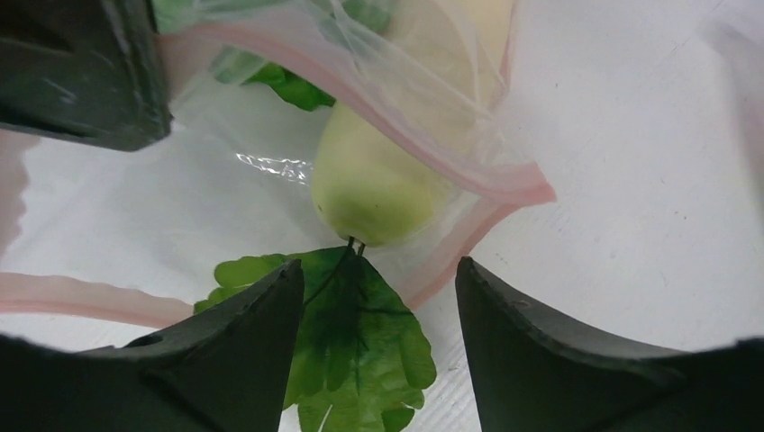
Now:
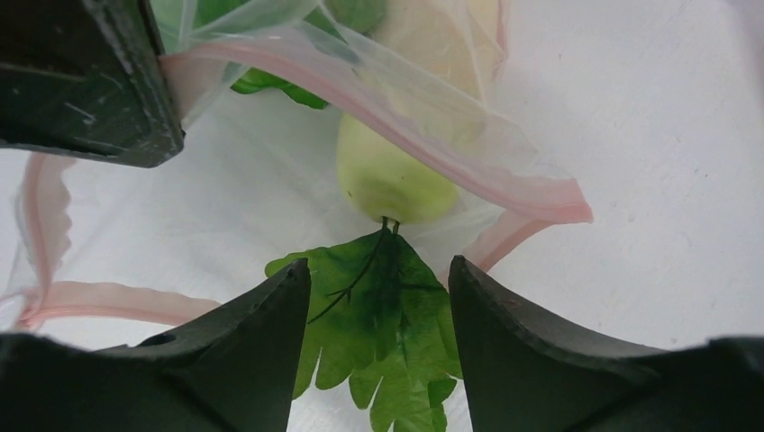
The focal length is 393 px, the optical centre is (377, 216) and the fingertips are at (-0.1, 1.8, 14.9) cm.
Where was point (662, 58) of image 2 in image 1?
[653, 99]
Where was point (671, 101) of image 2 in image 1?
[658, 141]
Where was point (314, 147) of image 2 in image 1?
[293, 152]
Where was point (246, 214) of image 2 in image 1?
[215, 214]
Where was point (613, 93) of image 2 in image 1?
[604, 127]
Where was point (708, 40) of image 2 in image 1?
[696, 86]
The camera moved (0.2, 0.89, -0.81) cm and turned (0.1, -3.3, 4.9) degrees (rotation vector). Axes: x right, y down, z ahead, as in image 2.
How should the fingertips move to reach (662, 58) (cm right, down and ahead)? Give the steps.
Same point in image 1: (653, 99)
Lens distortion: small
With the camera's turn undone = (653, 99) rotated by (-0.1, 3.3, -4.9) degrees = (676, 70)
Shift in x = 676 - 662 = 14 px
Pixels from centre = 676 - 377 = 299 px
Depth = (focal length * move right - pixels from centre * move ahead) / shift = (393 * 0.2 - 299 * (-0.81)) / 14 = (78.6 - (-242.19)) / 14 = 320.79 / 14 = 22.9 cm
Right of the camera: about 16.9 cm
Down from the camera: about -9.3 cm
Offset = (right, down, depth) - fingertips = (16.9, -9.3, 22.9) - (-0.1, 1.8, 14.9) = (17.0, -11.1, 8.0) cm
Would the fingertips close on that exact spot? no
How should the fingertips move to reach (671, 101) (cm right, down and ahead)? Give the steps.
Same point in image 1: (658, 141)
Lens distortion: small
With the camera's turn undone = (658, 141) rotated by (-0.1, 3.3, -4.9) degrees = (686, 113)
Shift in x = 686 - 671 = 15 px
Pixels from centre = 686 - 377 = 309 px
Depth = (focal length * move right - pixels from centre * move ahead) / shift = (393 * 0.2 - 309 * (-0.81)) / 15 = (78.6 - (-250.29)) / 15 = 328.89 / 15 = 21.9 cm
Right of the camera: about 16.7 cm
Down from the camera: about -6.5 cm
Offset = (right, down, depth) - fingertips = (16.7, -6.5, 21.9) - (-0.1, 1.8, 14.9) = (16.8, -8.3, 7.0) cm
Would the fingertips close on that exact spot? no
